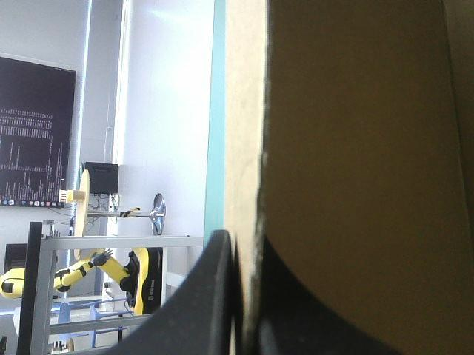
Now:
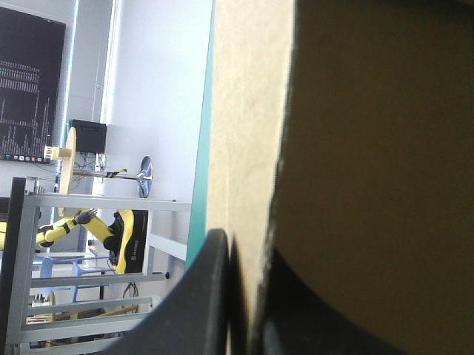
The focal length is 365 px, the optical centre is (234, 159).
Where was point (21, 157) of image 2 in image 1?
[37, 203]
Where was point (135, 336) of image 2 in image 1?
on the gripper
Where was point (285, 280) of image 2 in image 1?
on the gripper
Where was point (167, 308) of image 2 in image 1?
on the gripper
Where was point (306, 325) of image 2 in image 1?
on the gripper
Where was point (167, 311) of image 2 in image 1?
on the gripper
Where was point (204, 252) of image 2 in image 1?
on the gripper
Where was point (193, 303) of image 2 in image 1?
on the gripper
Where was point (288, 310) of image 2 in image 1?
on the gripper
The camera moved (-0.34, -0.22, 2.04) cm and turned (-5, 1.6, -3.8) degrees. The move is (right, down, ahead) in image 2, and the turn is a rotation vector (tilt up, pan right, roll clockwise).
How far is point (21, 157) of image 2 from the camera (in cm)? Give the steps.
Same point in image 1: (37, 203)
Lens distortion: small
Without the rotation = (37, 203) rotated by (5, -1.6, 3.8) degrees = (23, 158)
Shift in x = 23 − 21 = 2 px, too small to triangulate
Estimated depth ≈ 376.4 cm
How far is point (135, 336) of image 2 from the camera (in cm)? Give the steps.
Same point in image 1: it moves with the camera, so can't triangulate
Estimated depth ≈ 6.4 cm
